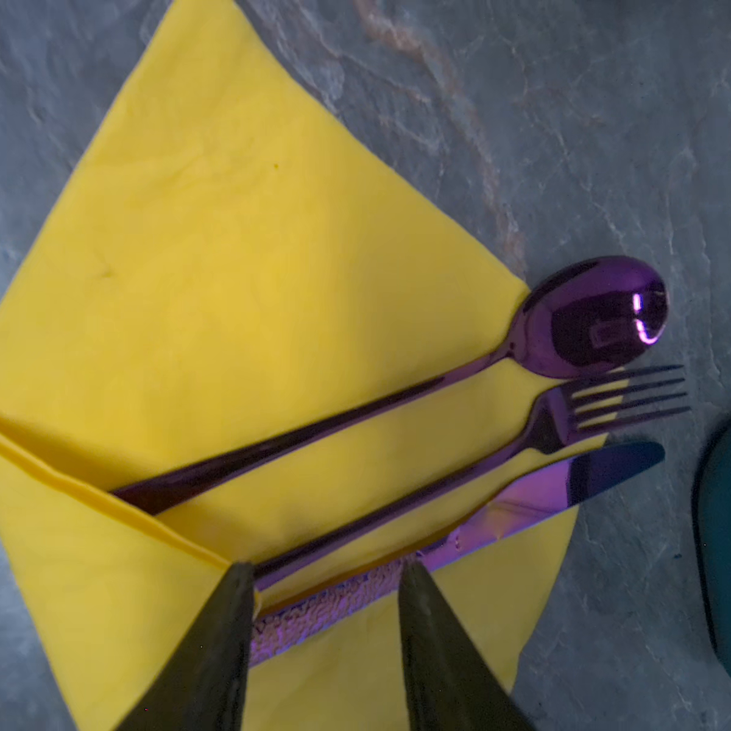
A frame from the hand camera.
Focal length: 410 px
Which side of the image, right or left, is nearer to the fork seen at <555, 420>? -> Right
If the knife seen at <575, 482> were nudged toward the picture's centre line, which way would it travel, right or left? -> Left
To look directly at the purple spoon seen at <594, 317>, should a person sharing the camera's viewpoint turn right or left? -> Right
